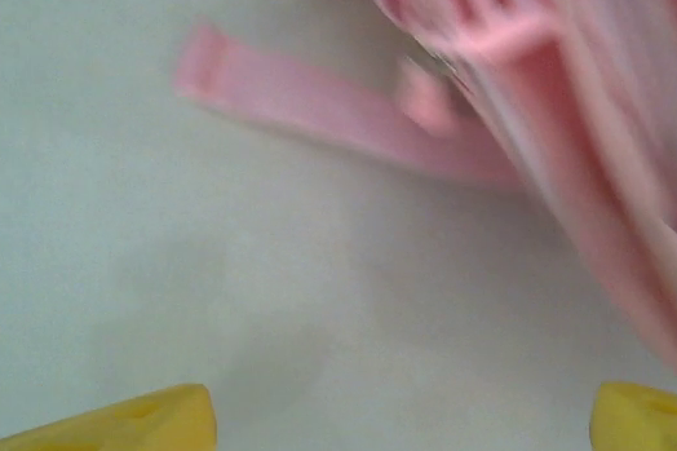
Based on the hand-eye camera, up or down to aim at the pink strap at (x=271, y=91)?
Answer: up
From where this photo was taken, how far away is the pink strap at (x=271, y=91) in cm? Leave out the unit.
Answer: 18.6
How far do the fingertips need to slide left or right to match up with the pink strap at (x=271, y=91) in cm? Leave out the unit. Positive means right.
Answer: -4.8
